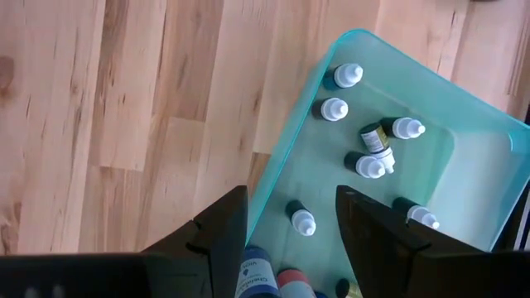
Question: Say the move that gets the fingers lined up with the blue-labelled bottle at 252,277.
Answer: 23 mm left and 106 mm down

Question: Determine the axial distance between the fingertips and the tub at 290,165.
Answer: approximately 129 mm

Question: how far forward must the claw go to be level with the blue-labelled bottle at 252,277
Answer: approximately 60 mm

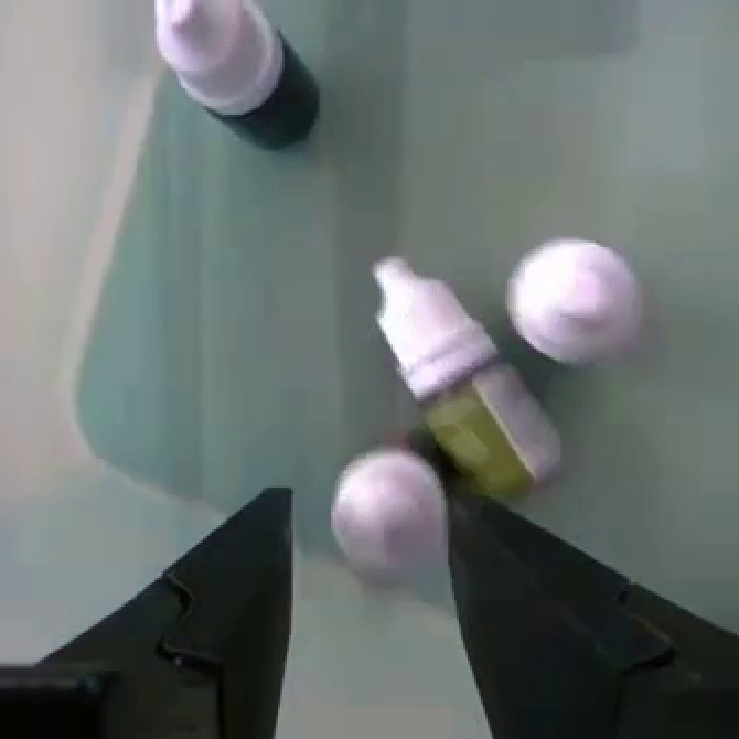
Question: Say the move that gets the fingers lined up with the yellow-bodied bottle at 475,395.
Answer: 17 mm right and 14 mm up

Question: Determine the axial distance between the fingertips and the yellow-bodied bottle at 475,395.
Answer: approximately 21 mm

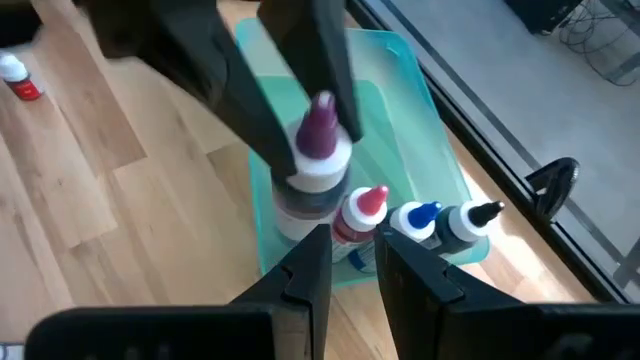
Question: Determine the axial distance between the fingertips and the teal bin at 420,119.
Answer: approximately 303 mm

